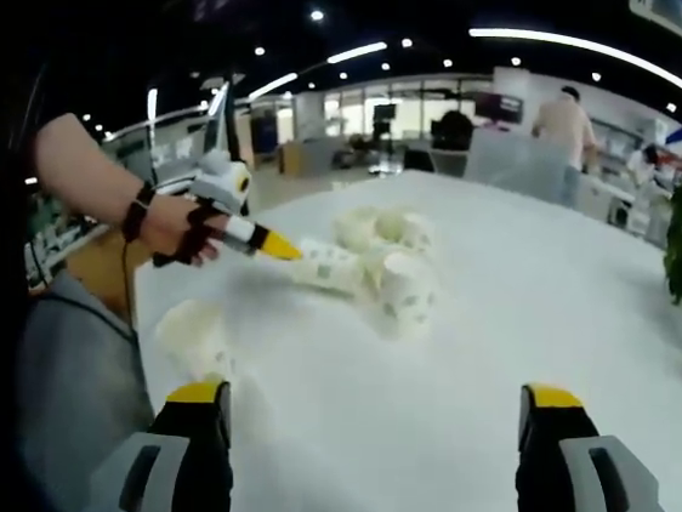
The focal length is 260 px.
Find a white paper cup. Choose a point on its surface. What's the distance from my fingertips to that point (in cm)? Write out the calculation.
Where the fingertips would meet: at (393, 379), depth: about 12.8 cm
White paper cup: at (325, 266), depth: about 32.8 cm
Ahead = object depth - fingertip depth = 32.8 - 12.8 = 20.0 cm
Right of the fingertips: about -7.0 cm
Down from the fingertips: about -6.5 cm
Total distance = sqrt(ahead^2 + right^2 + down^2) = sqrt(20.0^2 + (-7.0)^2 + (-6.5)^2) = 22.2 cm
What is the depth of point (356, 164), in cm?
514.7
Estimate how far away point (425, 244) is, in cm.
36.1
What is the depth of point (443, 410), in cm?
20.1
